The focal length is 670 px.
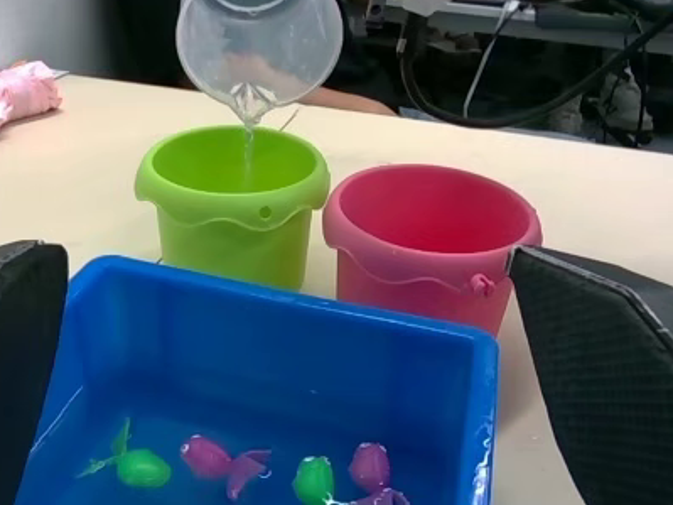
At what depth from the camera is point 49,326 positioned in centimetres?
8.9

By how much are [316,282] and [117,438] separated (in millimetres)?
177

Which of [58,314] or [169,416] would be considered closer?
[58,314]

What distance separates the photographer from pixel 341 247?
368 mm

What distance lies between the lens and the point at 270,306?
310 millimetres

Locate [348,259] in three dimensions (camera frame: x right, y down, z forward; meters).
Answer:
(0.005, 0.004, 0.373)

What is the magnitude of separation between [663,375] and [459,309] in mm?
288

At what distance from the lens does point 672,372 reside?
0.070 m

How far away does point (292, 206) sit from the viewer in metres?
0.406

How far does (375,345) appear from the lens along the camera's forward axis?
12.08 inches

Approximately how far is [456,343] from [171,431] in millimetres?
143

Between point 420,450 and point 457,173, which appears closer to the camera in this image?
point 420,450

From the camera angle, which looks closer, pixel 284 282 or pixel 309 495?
pixel 309 495

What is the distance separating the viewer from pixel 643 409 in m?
0.074

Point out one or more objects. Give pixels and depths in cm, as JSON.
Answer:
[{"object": "tilted cup", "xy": [258, 10], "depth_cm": 42.2}]

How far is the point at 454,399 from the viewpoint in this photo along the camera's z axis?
30.5 cm

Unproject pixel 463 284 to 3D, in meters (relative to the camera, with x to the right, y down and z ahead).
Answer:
(0.064, 0.016, 0.350)

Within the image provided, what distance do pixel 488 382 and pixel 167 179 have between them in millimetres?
229
